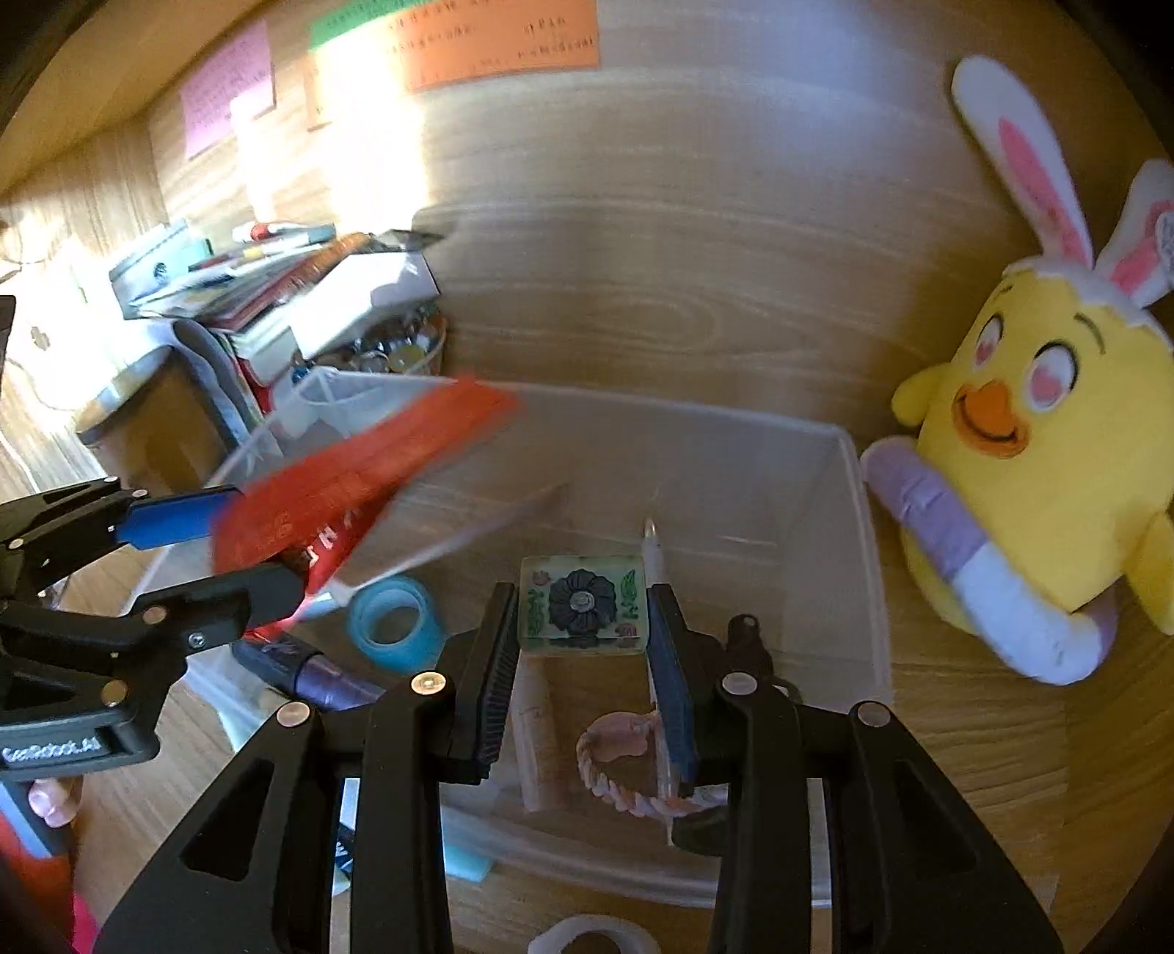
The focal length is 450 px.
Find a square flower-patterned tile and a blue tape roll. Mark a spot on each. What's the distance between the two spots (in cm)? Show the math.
Square flower-patterned tile: pixel (580, 604), depth ≈ 11.8 cm
Blue tape roll: pixel (417, 650), depth ≈ 16.8 cm
Gap in the image plane ≈ 7.5 cm
Depth gap = 16.8 - 11.8 = 5.0 cm
Total distance = sqrt(gap in the image plane^2 + depth gap^2) = sqrt(7.5^2 + 5.0^2) = 9.0 cm
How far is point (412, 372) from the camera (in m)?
0.243
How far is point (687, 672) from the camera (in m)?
0.082
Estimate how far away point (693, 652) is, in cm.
8.9
